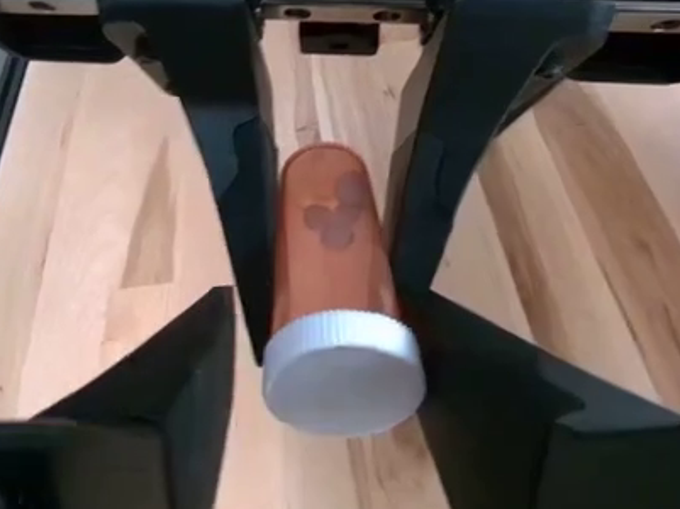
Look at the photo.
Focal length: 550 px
The white cap at (343, 374) sits 0.023 m from the gripper's fingertips.
